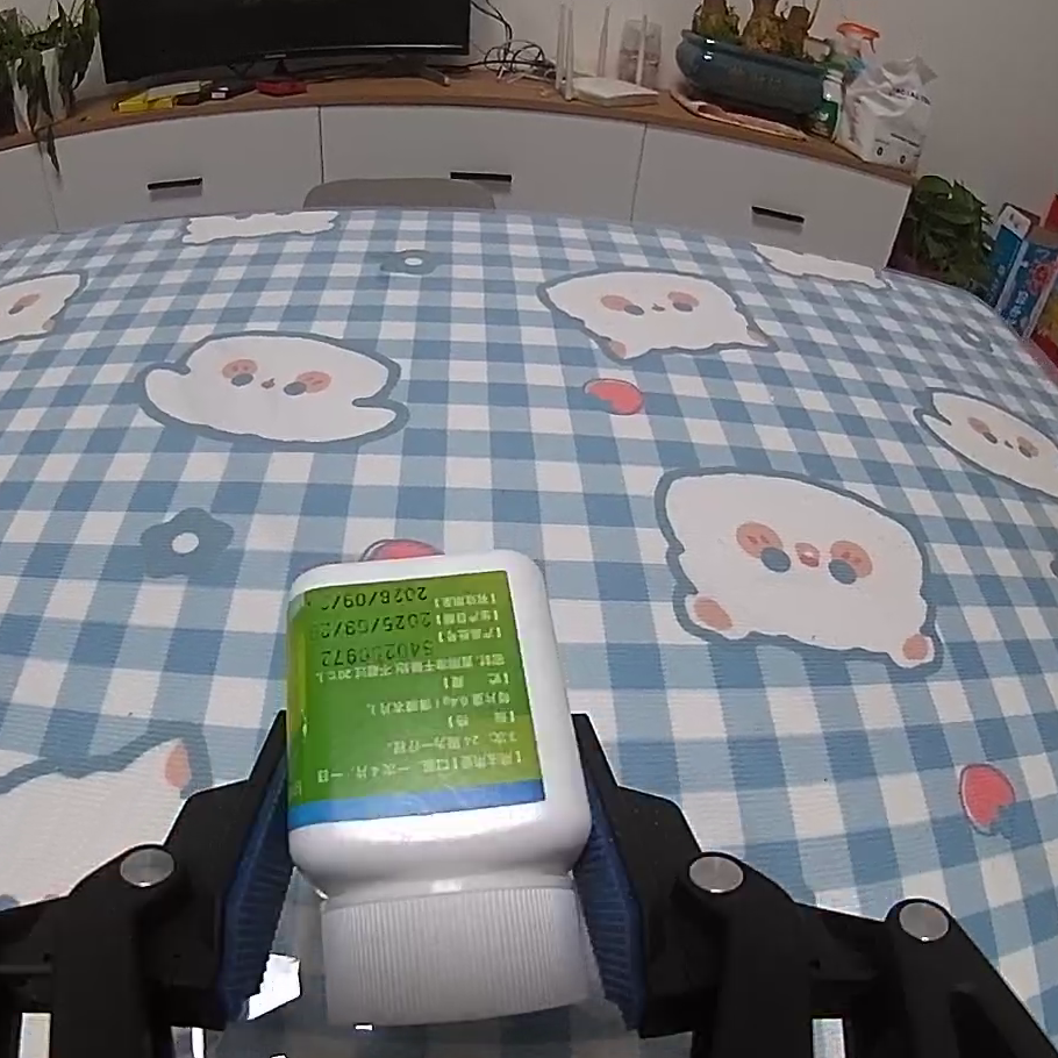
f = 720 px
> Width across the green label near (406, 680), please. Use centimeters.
3.2 cm
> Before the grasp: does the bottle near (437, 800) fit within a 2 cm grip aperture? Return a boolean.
false
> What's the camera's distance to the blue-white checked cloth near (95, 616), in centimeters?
19.3 cm
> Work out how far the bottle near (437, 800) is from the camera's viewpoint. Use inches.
3.4 in
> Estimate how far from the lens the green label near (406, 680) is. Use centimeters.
9.5 cm
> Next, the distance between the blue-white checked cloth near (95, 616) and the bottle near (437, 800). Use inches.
5.8 in
